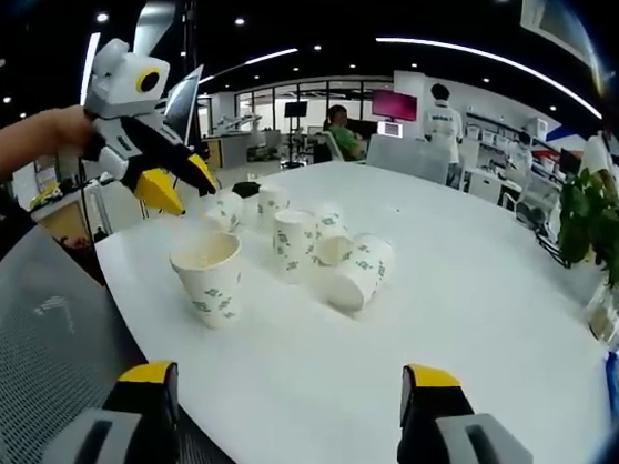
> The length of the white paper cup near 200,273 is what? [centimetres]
Based on the photo, the length of the white paper cup near 200,273 is estimated at 9.6 centimetres.
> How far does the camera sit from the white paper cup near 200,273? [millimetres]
The camera sees the white paper cup near 200,273 at a depth of 195 millimetres.
